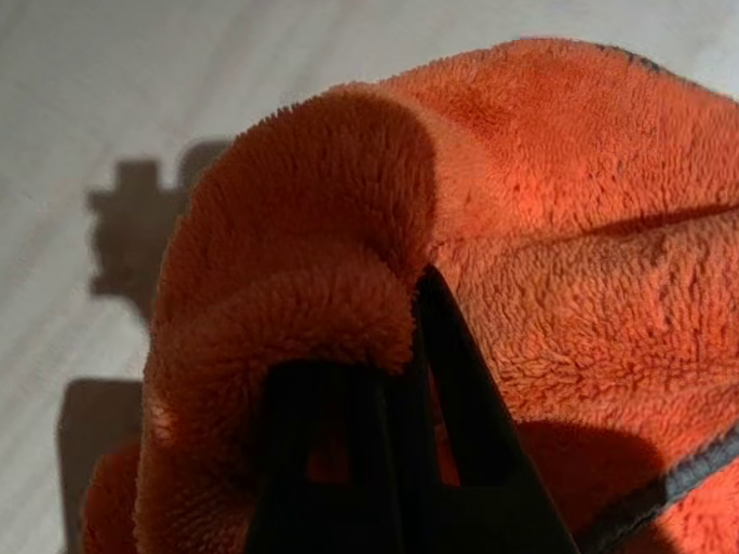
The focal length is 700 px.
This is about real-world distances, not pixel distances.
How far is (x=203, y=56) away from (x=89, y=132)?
33 mm

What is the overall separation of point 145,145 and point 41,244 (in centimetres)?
3.4

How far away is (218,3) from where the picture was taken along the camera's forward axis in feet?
0.544

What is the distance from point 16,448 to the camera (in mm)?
158

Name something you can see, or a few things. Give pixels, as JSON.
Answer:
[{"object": "orange cloth", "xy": [593, 258]}]

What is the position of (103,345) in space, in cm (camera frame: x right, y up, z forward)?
(-6.3, -1.6, 16.0)

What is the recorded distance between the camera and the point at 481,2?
0.543ft

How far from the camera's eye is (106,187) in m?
0.163

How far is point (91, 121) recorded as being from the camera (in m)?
0.164

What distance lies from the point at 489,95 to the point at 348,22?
0.146ft

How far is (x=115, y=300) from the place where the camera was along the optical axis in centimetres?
16.1

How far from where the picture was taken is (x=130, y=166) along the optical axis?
16.3cm

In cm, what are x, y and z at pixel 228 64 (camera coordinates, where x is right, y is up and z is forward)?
(-3.4, 5.0, 16.5)

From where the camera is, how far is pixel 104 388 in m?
0.159

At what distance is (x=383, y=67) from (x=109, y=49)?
6.6 cm
